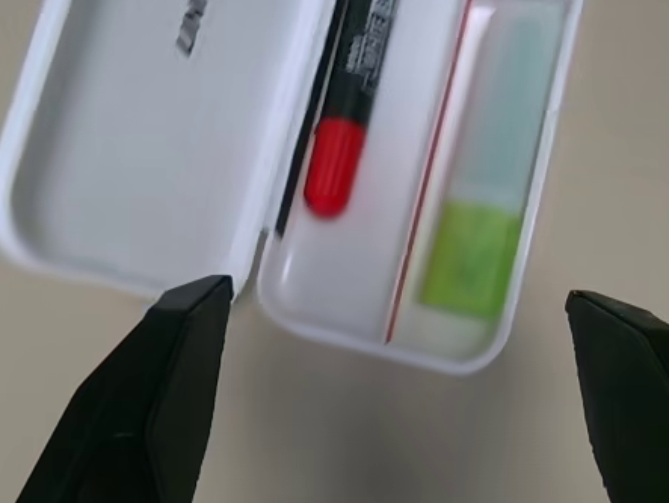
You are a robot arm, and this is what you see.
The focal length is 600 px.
1. Tell me: the marker at <363, 53> or the case at <117, 145>, which is nearer the camera?
case
2. What depth does the camera see the spot at <647, 67> at in inches? Just the number.
7.9
3. What distance is the spot at <194, 130> from the camera at in inches? Just the number.
7.4
4. Is it the spot at <180, 467> or the spot at <58, 328> that's farther from the camera?
spot at <58, 328>
5. Who's closer to the camera, the spot at <431, 111> or the spot at <663, 434>?
spot at <663, 434>
6. Range to the spot at <613, 428> in inches? Just the number.
3.8
